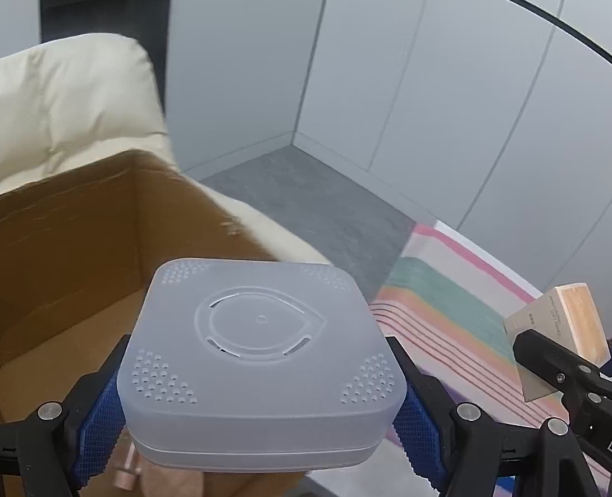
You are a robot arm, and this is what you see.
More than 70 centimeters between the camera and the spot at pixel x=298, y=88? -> Yes
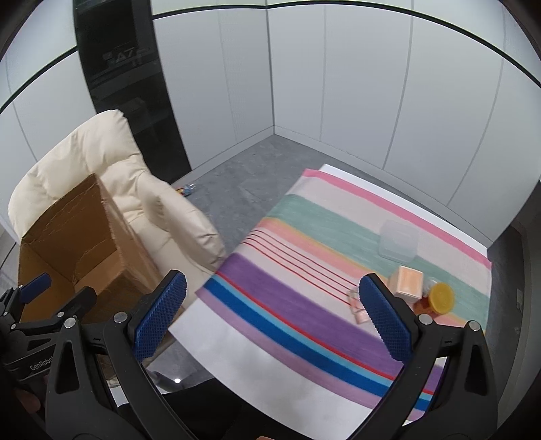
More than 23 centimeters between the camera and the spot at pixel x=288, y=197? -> Yes
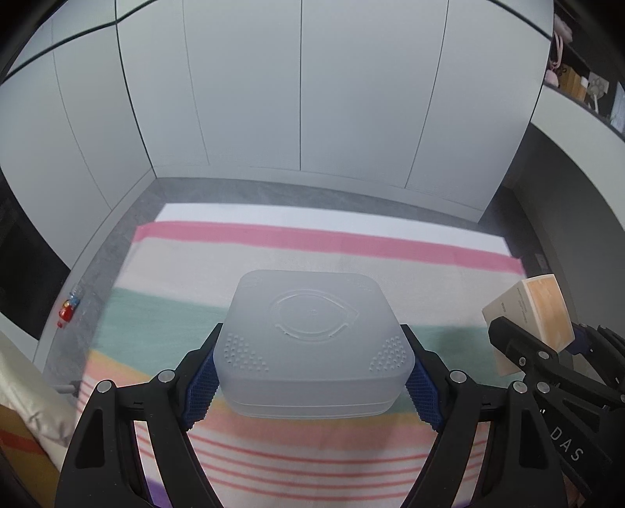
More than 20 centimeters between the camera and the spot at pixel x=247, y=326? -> No
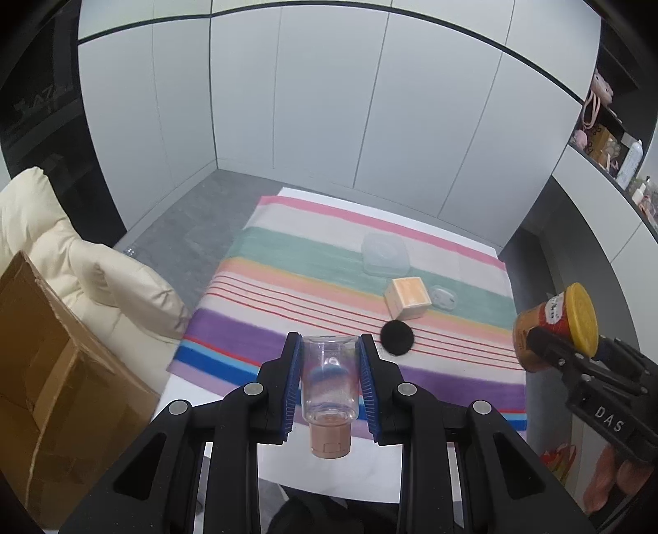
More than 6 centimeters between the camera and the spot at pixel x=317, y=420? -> Yes
